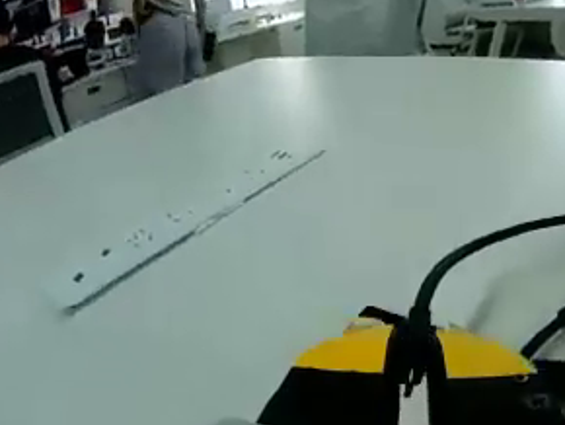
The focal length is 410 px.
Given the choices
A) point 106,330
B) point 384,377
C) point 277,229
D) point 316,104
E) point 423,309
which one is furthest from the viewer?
point 316,104

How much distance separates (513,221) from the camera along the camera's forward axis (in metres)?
0.233

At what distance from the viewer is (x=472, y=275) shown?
20.4cm

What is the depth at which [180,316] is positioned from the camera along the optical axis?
0.236 m

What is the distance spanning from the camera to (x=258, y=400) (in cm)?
17.4

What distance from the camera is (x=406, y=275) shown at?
0.221 m

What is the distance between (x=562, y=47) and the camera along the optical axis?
7.571ft

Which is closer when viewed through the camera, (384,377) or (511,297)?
(384,377)

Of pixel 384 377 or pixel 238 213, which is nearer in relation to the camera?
pixel 384 377

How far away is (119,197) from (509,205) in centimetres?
36.1

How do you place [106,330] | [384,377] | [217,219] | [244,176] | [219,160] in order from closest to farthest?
[384,377] < [106,330] < [217,219] < [244,176] < [219,160]

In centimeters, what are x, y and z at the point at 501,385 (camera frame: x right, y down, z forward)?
(4.1, 3.8, 7.1)

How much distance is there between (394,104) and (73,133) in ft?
2.069

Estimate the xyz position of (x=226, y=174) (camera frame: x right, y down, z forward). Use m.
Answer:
(-0.055, -0.035, 0.401)

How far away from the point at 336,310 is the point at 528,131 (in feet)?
0.903

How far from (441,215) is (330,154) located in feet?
0.517

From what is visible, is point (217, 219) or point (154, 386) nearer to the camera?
point (154, 386)

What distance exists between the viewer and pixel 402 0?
1.562 meters

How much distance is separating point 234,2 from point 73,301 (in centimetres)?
590.3

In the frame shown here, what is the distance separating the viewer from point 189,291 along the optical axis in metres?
0.255

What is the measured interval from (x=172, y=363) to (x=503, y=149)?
0.311 meters

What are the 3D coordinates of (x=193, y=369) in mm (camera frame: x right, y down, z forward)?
(-49, 80, 197)

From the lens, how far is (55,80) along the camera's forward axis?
1506 millimetres
